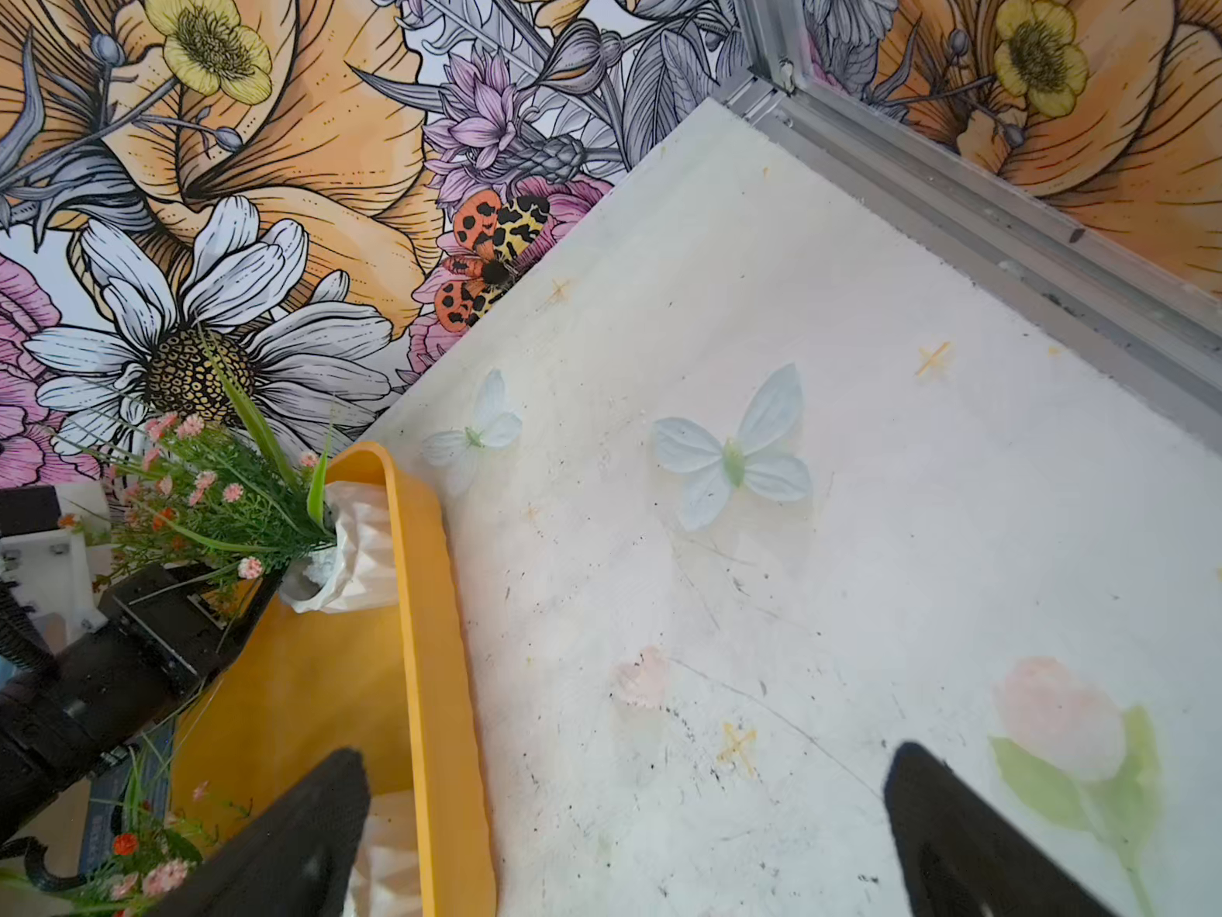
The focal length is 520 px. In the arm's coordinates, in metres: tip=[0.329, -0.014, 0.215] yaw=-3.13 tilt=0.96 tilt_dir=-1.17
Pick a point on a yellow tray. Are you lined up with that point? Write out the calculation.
Yellow tray: pixel (336, 679)
Spot straight below the gripper: (819, 733)
Offset right in the image ≈ -0.384 m
Offset up in the image ≈ 0.028 m
Image right, in the arm's axes = (cos(yaw), sin(yaw)) = (cos(-3.13), sin(-3.13)) = (-1.000, -0.012)
Image up, in the arm's axes = (-sin(yaw), cos(yaw)) = (0.012, -1.000)
Move = offset right × image right + offset up × image up = -0.384 × (-1.000, -0.012) + 0.028 × (0.012, -1.000) = (0.384, -0.023) m
Goal = tip + move = (0.329, -0.014) + (0.384, -0.023) = (0.713, -0.037) m
Distance to move = √(0.384² + (-0.023)²) = 0.385 m
Lined up (within 0.02 m)? 0.385 ≥ 0.02, so no
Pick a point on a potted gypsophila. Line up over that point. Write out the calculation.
Potted gypsophila: pixel (238, 511)
Spot straight below the gripper: (819, 733)
Offset right in the image ≈ -0.326 m
Offset up in the image ≈ 0.118 m
Image right, in the arm's axes = (cos(yaw), sin(yaw)) = (cos(-3.13), sin(-3.13)) = (-1.000, -0.012)
Image up, in the arm's axes = (-sin(yaw), cos(yaw)) = (0.012, -1.000)
Move = offset right × image right + offset up × image up = -0.326 × (-1.000, -0.012) + 0.118 × (0.012, -1.000) = (0.327, -0.114) m
Goal = tip + move = (0.329, -0.014) + (0.327, -0.114) = (0.656, -0.128) m
Distance to move = √(0.327² + (-0.114)²) = 0.346 m
Lined up to begin with (within 0.02 m)? 0.346 ≥ 0.02, so no
